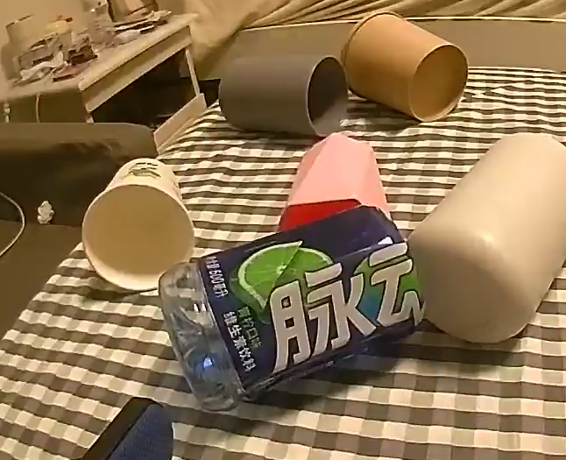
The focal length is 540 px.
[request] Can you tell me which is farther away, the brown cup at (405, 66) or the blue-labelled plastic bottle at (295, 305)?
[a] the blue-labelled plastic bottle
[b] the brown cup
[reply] b
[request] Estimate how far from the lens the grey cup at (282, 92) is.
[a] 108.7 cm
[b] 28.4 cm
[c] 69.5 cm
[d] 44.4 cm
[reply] d
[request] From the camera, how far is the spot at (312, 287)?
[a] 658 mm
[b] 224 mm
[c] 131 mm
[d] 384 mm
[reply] b
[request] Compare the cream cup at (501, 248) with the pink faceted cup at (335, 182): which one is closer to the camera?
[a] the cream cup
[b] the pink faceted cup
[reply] a
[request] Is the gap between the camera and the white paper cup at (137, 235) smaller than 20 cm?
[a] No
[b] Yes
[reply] a
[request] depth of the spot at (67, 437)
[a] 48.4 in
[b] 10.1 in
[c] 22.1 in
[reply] b
